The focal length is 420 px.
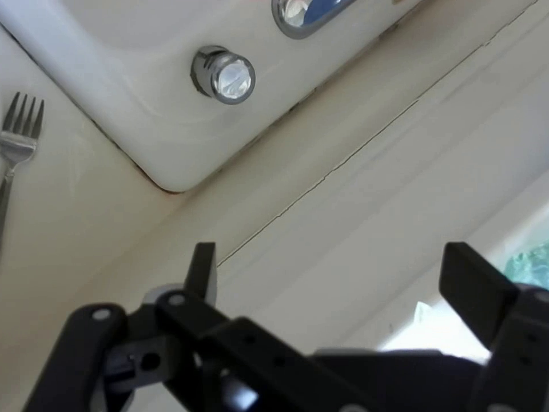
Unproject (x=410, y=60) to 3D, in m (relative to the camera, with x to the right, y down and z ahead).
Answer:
(0.127, -0.136, 0.403)

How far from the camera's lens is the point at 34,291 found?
0.397 meters

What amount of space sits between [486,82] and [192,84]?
0.260 meters

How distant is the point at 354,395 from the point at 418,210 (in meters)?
0.249

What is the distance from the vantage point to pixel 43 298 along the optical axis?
0.404 m

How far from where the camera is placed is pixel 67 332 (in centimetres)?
9.7

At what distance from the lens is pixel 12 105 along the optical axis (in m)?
0.322

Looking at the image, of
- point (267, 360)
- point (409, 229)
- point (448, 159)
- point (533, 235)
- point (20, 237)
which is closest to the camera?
point (267, 360)

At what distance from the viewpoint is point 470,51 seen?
15.92 inches

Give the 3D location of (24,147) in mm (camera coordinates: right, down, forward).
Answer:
(-209, -49, 340)

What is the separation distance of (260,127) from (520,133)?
0.223m

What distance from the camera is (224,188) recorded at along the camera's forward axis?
1.353 ft

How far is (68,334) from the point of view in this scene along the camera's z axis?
0.097 meters

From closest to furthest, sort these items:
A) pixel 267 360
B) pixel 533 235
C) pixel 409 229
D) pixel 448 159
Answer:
pixel 267 360 → pixel 533 235 → pixel 409 229 → pixel 448 159

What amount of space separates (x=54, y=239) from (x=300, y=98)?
278 millimetres

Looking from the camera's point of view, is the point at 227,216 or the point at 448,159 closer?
the point at 448,159

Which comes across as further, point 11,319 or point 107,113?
point 11,319

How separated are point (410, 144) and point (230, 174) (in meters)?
0.172

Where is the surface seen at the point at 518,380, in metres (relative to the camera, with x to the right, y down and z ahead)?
(0.044, 0.032, 0.079)

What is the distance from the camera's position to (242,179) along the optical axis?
40.7cm

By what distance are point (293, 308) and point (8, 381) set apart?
0.287 m

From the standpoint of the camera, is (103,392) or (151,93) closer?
(103,392)

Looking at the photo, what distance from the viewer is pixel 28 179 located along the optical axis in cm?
35.5
